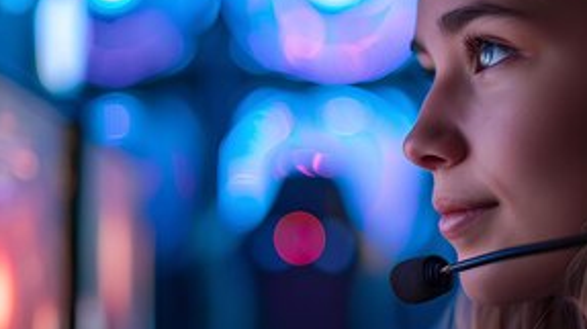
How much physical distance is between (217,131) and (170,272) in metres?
0.34

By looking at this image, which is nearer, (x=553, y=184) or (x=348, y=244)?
(x=553, y=184)

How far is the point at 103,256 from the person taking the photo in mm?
1459

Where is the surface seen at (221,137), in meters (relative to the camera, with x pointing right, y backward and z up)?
(-0.17, -2.29, 0.06)

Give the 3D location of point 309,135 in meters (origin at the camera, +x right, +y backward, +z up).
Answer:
(0.04, -2.28, 0.07)

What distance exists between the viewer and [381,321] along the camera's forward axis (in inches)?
83.8

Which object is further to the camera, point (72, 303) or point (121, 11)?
point (121, 11)

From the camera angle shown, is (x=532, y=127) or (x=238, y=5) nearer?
(x=532, y=127)

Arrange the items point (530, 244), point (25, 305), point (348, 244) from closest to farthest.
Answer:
1. point (530, 244)
2. point (25, 305)
3. point (348, 244)

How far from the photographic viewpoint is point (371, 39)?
2.35 m

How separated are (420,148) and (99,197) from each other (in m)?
0.78

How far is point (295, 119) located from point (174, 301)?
19.9 inches

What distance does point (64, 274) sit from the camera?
4.29 ft

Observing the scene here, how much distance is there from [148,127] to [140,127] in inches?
0.7

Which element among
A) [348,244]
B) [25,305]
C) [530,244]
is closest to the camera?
[530,244]

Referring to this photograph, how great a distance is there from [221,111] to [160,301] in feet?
1.52

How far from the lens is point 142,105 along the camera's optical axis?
90.8 inches

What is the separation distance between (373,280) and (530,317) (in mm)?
1209

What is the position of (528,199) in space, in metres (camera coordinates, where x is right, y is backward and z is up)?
(0.17, -0.72, -0.03)

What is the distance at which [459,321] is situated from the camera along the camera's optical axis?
0.99 m

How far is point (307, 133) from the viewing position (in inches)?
89.9

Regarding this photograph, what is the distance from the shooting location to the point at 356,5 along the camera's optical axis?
93.1 inches

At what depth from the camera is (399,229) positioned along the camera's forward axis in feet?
7.26
